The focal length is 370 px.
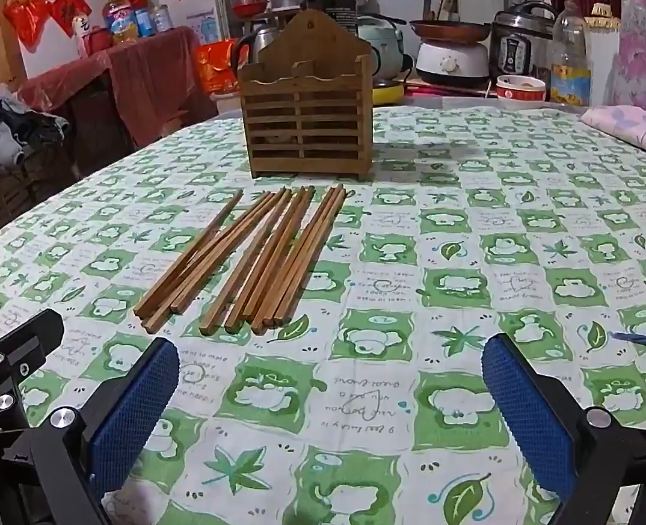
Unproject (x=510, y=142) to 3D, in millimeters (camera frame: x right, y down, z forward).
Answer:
(277, -173, 477)

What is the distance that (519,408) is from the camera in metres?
0.084

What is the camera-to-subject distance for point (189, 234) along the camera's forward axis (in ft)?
1.073

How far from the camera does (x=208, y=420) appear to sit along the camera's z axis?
163mm

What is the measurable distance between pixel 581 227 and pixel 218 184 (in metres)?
0.396

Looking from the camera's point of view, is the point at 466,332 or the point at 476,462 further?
the point at 466,332

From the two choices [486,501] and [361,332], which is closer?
[486,501]

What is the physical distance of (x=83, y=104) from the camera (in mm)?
1770

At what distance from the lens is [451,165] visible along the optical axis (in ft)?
1.375

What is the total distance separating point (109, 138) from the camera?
7.244 feet

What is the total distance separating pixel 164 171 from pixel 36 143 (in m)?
1.526

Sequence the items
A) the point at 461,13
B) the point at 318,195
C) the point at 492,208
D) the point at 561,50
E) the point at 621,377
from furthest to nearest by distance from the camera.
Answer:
the point at 461,13, the point at 561,50, the point at 318,195, the point at 492,208, the point at 621,377

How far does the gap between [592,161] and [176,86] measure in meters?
2.169

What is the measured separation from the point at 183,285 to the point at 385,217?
0.180 metres

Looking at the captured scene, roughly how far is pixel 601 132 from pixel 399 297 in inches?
24.18

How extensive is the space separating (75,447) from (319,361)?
0.141 metres

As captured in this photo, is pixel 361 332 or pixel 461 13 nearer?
pixel 361 332

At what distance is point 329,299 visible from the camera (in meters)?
0.238

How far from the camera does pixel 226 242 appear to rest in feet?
0.979

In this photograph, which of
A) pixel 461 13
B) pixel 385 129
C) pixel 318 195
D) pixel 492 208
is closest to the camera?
pixel 492 208

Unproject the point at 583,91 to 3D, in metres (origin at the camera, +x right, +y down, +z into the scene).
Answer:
(0.595, -0.378, 0.624)

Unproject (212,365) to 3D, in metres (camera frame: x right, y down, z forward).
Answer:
(-0.061, 0.057, 0.192)

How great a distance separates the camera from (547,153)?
439 mm
